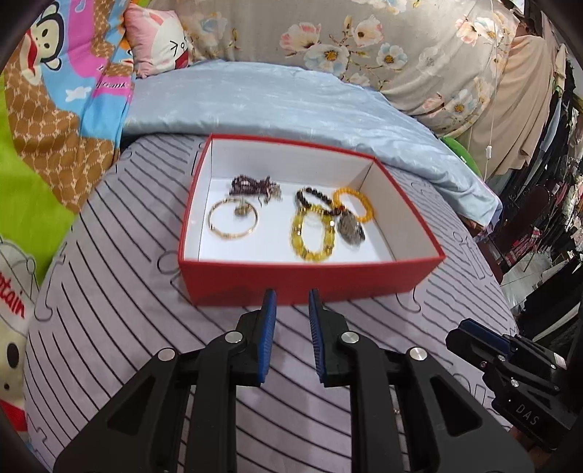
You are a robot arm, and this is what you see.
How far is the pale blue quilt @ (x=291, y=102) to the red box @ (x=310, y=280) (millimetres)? 515 mm
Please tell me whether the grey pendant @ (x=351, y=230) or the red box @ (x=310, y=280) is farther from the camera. The grey pendant
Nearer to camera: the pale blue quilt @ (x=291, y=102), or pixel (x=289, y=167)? Pixel (x=289, y=167)
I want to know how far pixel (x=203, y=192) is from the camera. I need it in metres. 0.223 m
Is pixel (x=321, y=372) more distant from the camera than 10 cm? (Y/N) N
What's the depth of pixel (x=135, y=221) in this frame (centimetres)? 20.1 cm
